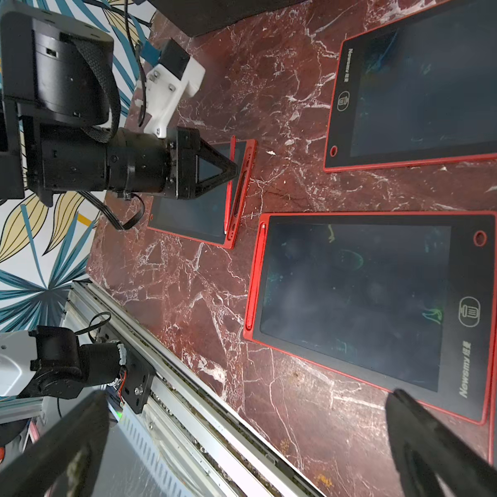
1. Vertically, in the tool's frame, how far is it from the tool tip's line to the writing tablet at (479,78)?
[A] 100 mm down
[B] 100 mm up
B
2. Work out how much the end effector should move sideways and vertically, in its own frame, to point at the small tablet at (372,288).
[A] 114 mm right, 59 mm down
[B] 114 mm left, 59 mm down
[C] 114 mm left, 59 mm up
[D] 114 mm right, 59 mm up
A
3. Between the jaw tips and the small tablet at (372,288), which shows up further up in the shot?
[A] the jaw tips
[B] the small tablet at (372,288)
B
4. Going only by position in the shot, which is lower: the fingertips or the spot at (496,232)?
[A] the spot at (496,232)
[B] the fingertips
B
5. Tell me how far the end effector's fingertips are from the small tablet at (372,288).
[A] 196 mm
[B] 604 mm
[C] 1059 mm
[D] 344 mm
A
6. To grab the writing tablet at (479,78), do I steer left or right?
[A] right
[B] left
A
